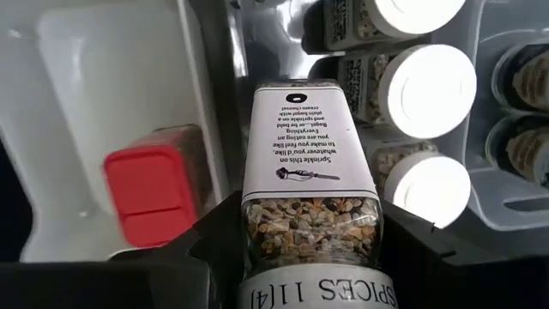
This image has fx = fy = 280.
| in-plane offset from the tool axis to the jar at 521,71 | 7.0 in to the right, 1.6 in up |
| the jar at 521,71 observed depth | 8.5 in |
